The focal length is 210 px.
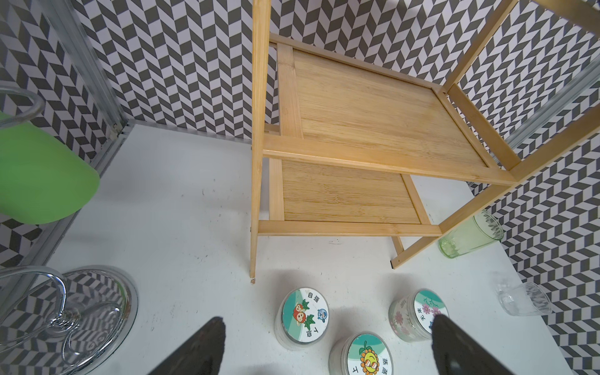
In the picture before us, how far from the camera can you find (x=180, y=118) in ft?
1.832

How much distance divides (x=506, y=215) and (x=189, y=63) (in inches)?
41.45

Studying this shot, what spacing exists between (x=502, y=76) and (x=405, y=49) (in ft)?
0.989

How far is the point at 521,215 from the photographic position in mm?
709

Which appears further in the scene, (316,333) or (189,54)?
(189,54)

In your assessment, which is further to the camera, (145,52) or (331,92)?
(145,52)

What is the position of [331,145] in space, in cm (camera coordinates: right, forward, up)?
(1.4, 21.8, 5.4)

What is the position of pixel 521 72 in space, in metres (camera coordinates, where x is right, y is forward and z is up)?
(0.542, 0.565, 0.330)

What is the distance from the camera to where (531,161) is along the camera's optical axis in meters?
0.273

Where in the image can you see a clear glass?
(522,299)

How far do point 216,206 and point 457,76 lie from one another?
1.778 ft

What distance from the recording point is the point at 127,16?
15.61 inches

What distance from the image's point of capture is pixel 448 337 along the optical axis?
77 mm

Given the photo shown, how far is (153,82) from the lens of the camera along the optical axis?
488mm

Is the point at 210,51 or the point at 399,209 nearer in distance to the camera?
the point at 399,209

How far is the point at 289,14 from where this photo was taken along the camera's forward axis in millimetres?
428

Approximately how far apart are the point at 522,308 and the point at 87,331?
87.4 cm

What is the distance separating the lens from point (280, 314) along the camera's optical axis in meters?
0.331
